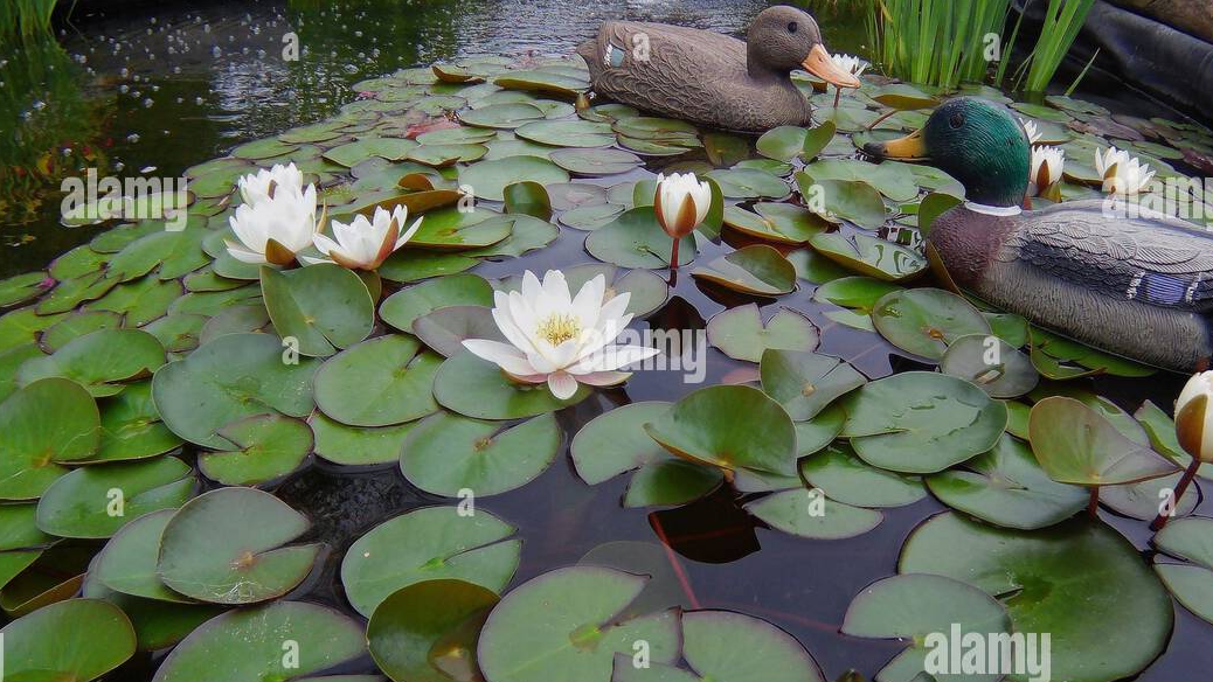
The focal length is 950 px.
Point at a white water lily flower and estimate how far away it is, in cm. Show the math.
Pixel: (561, 334)
Opposite edges: (465, 341), (657, 349)
Apparent span = sqrt((657 - 465)**2 + (349 - 341)**2) = 192 px
Actual span ~ 13.3 cm
Depth = focal length * actual span / apparent span = 950 * 13.3 / 192 = 65.8 cm
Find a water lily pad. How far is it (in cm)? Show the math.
Pixel: (1058, 591)
Opposite edges: (917, 528), (1168, 640)
Apparent span = sqrt((1168 - 917)**2 + (640 - 528)**2) = 275 px
Actual span ~ 15.9 cm
Depth = focal length * actual span / apparent span = 950 * 15.9 / 275 = 54.9 cm
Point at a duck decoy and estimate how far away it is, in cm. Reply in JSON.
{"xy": [1107, 257], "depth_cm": 73.5}
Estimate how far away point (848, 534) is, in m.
0.591
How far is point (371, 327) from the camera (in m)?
0.749
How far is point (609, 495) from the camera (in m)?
0.627
